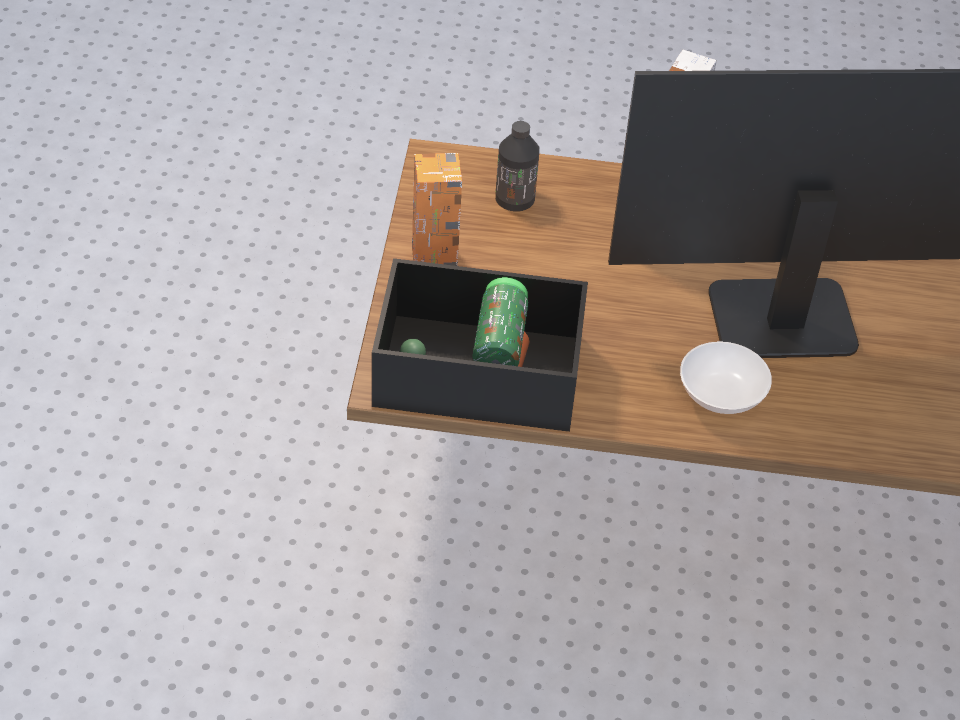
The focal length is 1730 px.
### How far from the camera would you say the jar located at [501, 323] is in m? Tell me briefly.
Around 2.54 m.

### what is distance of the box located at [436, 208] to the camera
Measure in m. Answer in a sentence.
I'd estimate 2.70 m.

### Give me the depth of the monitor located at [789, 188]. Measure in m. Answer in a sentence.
The depth is 2.56 m.

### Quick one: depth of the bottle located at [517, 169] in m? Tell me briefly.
Roughly 2.85 m from the viewpoint.

